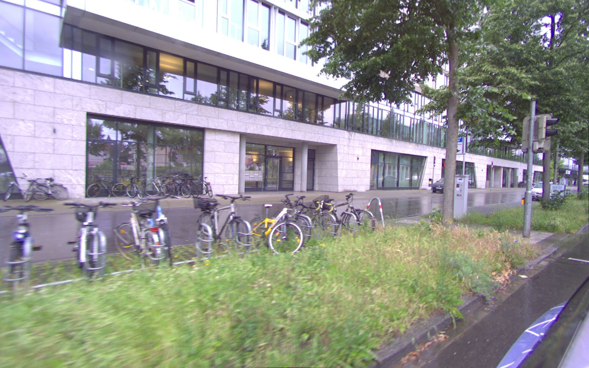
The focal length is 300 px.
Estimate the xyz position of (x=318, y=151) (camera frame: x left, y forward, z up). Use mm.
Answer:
(-2312, 25101, 2276)

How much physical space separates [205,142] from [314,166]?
10.8 metres

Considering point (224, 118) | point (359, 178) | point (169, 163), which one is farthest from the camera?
point (359, 178)

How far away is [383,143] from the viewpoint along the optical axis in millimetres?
27465

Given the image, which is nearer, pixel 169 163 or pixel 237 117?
pixel 237 117

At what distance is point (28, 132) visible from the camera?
39.2 feet

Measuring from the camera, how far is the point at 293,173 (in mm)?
23775

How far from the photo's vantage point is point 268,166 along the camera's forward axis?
27.0 metres

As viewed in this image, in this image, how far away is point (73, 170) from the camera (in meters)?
12.9

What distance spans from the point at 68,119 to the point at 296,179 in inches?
592

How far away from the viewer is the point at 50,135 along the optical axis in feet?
40.6

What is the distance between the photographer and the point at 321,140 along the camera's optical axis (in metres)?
22.4

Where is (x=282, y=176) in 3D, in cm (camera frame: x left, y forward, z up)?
(68, 2462, 28)

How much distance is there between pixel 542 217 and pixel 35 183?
59.6 ft

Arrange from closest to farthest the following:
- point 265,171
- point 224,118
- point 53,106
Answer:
point 53,106
point 224,118
point 265,171

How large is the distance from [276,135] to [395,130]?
15.2 metres

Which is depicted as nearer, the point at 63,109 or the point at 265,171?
the point at 63,109

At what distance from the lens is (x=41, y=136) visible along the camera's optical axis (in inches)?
480

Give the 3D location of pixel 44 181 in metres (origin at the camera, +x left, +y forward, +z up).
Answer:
(9.94, 12.28, -0.02)

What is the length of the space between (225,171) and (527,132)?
14.0m

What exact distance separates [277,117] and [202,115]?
544cm

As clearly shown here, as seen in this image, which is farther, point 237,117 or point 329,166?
point 329,166

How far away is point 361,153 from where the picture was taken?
25395 mm
